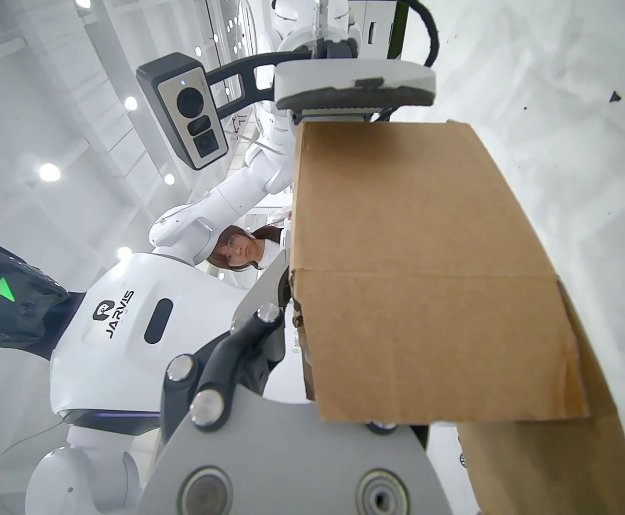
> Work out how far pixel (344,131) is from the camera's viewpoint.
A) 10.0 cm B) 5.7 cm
A
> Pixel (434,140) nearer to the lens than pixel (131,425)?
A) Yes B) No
A
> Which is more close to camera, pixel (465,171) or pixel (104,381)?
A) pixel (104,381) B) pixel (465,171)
B
